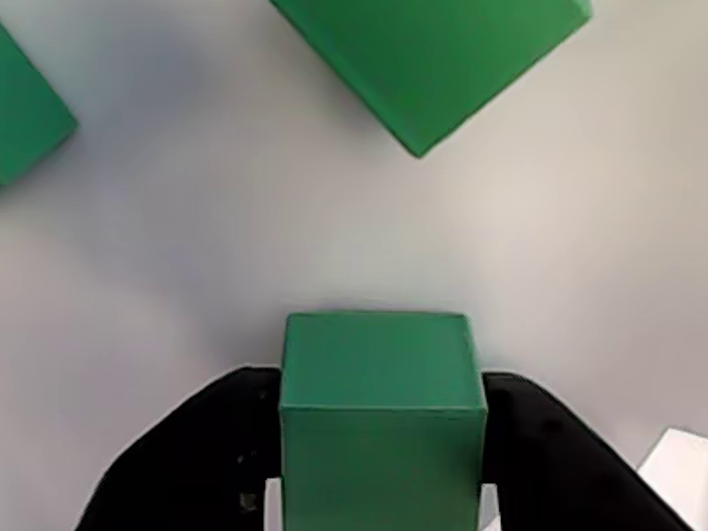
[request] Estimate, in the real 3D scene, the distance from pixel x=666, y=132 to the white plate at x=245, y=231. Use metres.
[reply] 0.048
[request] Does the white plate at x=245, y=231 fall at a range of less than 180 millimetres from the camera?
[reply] Yes.
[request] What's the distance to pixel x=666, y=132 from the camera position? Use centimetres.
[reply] 9.5
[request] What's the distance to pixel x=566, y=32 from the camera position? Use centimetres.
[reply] 7.6
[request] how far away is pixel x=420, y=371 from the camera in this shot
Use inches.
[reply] 3.9
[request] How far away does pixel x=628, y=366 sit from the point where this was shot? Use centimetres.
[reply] 10.6
